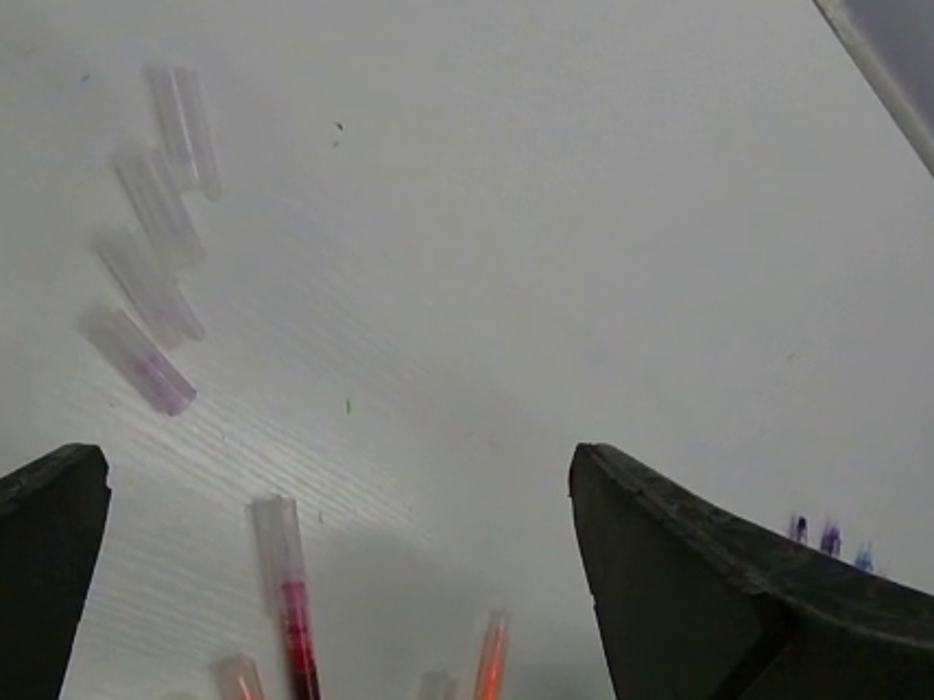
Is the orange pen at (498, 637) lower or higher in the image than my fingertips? In the image, the orange pen at (498, 637) appears lower than the fingertips.
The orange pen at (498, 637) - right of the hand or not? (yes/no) yes
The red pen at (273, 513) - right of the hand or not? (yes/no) no
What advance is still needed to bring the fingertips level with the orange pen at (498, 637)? Roughly 2.4 in ahead of the tips.
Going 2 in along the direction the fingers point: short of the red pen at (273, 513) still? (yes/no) yes
